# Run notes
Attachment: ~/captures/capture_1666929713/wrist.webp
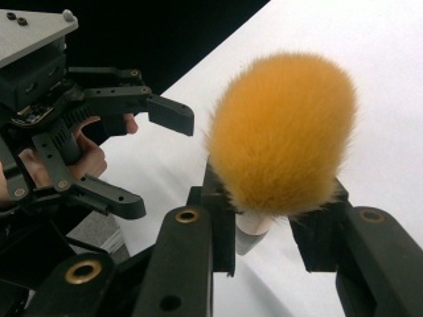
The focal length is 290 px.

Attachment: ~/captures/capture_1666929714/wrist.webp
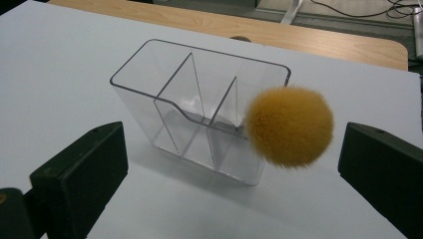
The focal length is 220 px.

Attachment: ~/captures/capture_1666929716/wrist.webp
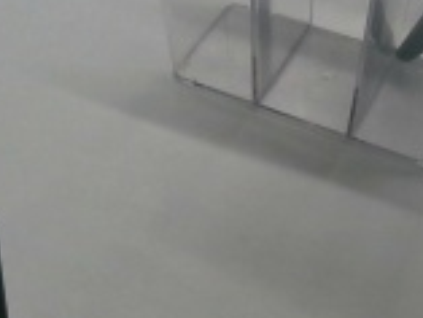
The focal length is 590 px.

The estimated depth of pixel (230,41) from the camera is 9.0 inches.
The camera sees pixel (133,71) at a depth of 10.6 inches.
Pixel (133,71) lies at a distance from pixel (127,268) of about 3.9 inches.
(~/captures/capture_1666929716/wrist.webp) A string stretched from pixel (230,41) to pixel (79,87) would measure 3.0 inches.
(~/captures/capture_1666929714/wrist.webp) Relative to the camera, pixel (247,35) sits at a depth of 15.5 inches.
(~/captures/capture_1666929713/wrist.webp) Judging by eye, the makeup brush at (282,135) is 2.0 inches from the camera.
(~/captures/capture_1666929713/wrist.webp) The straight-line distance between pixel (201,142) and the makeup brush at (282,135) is 12.6 inches.
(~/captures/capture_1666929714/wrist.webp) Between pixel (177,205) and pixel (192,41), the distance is 10.3 inches.
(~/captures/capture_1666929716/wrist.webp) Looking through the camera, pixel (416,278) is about 7.7 inches away.
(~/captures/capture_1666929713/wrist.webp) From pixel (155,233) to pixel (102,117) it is 5.6 inches.
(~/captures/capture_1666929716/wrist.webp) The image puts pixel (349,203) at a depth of 8.6 inches.
